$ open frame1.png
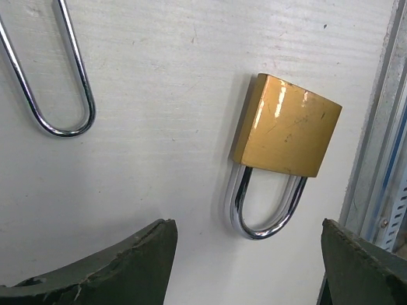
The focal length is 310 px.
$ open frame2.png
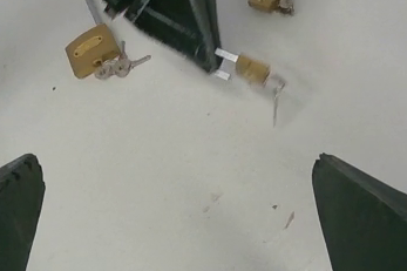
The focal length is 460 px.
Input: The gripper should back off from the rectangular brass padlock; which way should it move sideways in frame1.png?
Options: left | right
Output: left
